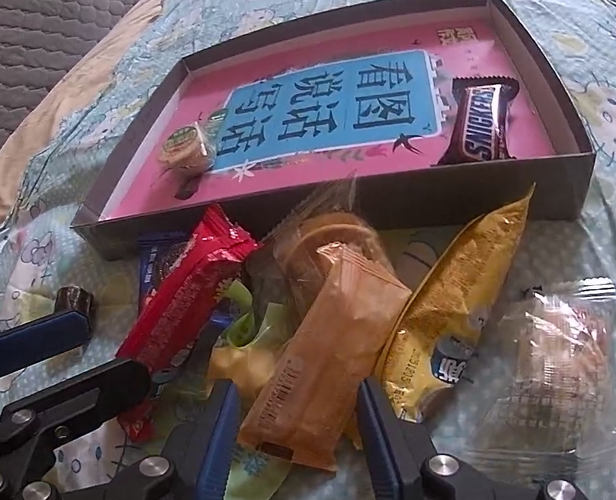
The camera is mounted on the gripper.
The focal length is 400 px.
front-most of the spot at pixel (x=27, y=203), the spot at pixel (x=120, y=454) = spot at pixel (x=120, y=454)
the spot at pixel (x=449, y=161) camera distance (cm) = 18
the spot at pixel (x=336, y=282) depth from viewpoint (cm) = 13
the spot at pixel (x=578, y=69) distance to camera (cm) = 22
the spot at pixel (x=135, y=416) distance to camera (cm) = 15
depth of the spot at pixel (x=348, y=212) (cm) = 16
